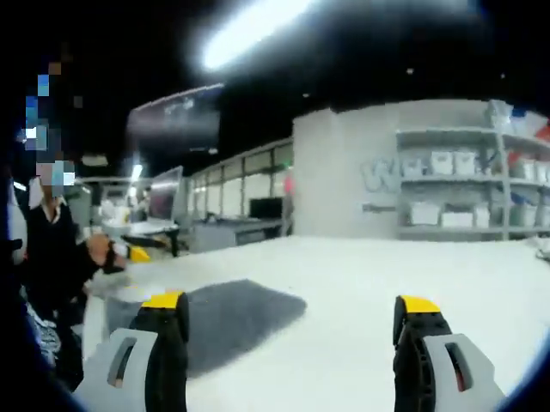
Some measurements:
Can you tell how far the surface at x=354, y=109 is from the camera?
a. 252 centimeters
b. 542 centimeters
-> a
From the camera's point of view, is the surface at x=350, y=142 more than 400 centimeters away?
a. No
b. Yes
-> a
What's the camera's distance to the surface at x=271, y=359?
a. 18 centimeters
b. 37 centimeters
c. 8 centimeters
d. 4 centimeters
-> a
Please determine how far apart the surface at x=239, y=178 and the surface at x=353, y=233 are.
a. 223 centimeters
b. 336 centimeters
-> b
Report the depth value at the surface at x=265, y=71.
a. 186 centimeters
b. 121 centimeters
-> a
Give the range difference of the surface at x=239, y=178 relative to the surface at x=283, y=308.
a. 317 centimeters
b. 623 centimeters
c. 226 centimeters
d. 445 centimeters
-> d
